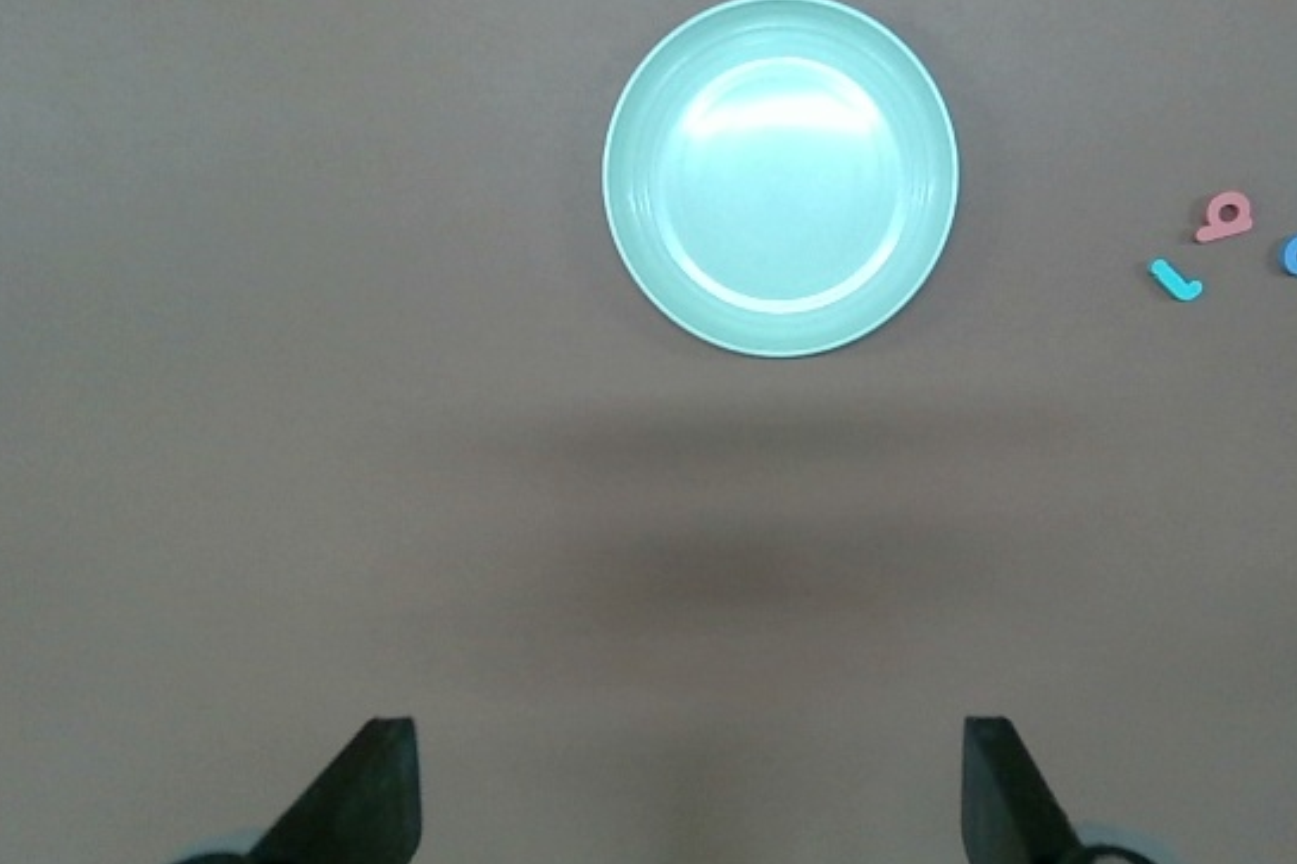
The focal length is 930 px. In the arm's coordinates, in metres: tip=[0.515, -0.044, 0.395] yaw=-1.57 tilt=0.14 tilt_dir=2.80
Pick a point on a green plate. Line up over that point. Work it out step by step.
Green plate: at (779, 163)
Going straight down, the gripper lands at: (765, 351)
Offset right in the image ~ 0.009 m
Offset up in the image ~ 0.105 m
Image right, in the arm's axes = (cos(yaw), sin(yaw)) = (cos(-1.57), sin(-1.57)) = (0.001, -1.000)
Image up, in the arm's axes = (-sin(yaw), cos(yaw)) = (1.000, 0.001)
Move = offset right * image right + offset up * image up = 0.009 * (0.001, -1.000) + 0.105 * (1.000, 0.001) = (0.105, -0.009) m
New position = tip + move = (0.515, -0.044) + (0.105, -0.009) = (0.620, -0.053) m
Distance to move = sqrt(0.105**2 + (-0.009)**2) = 0.105 m
Already lined up (within 0.02 m)? 0.105 >= 0.02, so no
